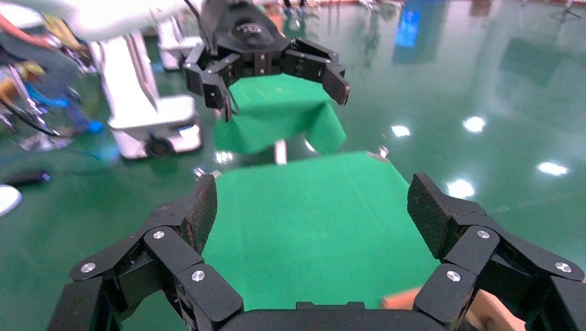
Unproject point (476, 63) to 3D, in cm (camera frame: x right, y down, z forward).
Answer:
(185.3, -108.2, 305.2)

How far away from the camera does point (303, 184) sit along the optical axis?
87.0 centimetres

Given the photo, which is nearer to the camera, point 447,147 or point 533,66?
point 447,147

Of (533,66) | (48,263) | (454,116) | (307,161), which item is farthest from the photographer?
(533,66)

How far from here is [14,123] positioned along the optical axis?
2235 mm

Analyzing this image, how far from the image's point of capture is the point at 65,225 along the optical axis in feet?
4.767

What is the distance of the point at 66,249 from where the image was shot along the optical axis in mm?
1340

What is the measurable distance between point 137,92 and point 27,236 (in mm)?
887

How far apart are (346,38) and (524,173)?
261.6 centimetres

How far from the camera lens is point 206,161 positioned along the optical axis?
188.6 cm

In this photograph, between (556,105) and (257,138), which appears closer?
(257,138)

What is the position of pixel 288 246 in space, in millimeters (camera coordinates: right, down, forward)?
(-15, 178, 691)

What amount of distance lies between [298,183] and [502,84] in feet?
8.720

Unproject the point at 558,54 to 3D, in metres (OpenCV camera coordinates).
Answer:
(2.832, -1.230, 3.215)

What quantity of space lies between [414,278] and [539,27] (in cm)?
501.9

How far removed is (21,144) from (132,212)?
1203 mm

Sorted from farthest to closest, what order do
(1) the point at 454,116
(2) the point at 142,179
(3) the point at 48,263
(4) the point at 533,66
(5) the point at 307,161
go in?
(4) the point at 533,66, (1) the point at 454,116, (2) the point at 142,179, (3) the point at 48,263, (5) the point at 307,161

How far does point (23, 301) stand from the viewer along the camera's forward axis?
1.145 meters

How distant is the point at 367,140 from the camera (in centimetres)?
192.0

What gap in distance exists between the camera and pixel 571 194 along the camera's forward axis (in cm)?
154.1

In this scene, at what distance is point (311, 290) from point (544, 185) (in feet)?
5.415

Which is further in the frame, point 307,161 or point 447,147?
point 447,147

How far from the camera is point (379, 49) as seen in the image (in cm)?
332.0
